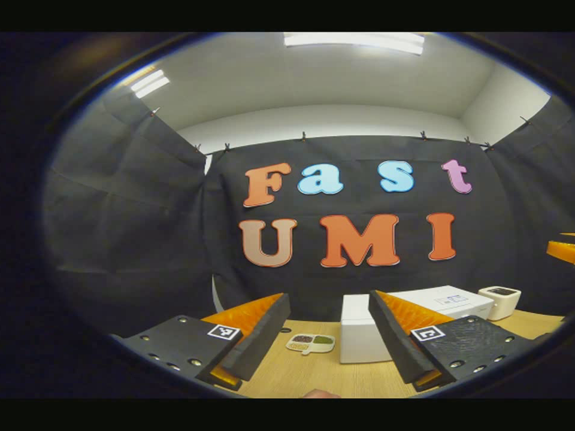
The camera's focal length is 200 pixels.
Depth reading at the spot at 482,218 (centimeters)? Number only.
70.0

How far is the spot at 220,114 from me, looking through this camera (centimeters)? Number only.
215.9

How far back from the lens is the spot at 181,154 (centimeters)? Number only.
112.9

